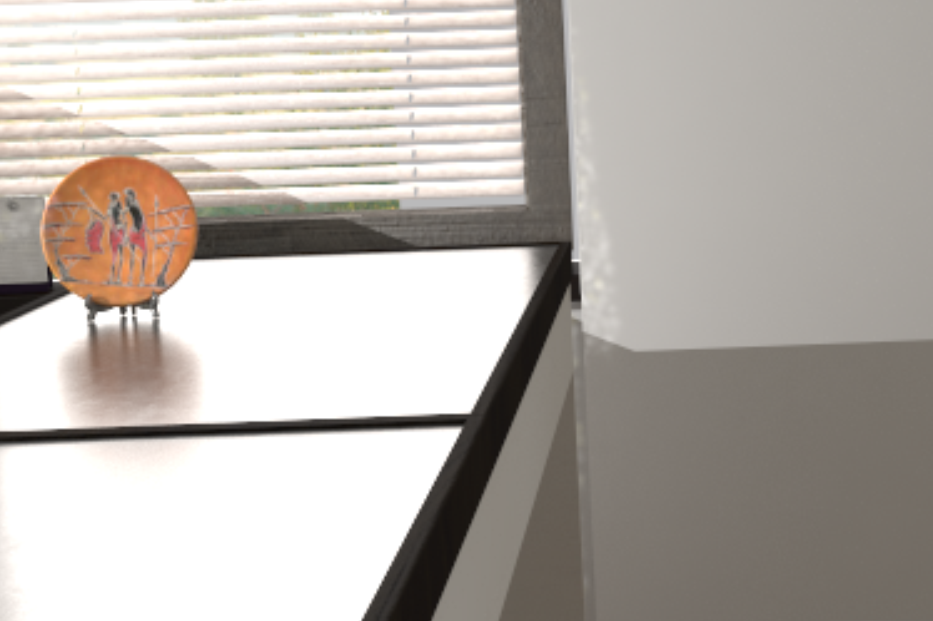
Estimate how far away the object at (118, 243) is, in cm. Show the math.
Endpoints: (40, 233), (197, 233)
Real span ≈ 18.8 cm
Span in pixels = 197 - 40 = 157 px
Focal length ≈ 2210 px
Depth = focal length · real span / span in pixels = 2210 · 18.8 / 157 = 264.6 cm
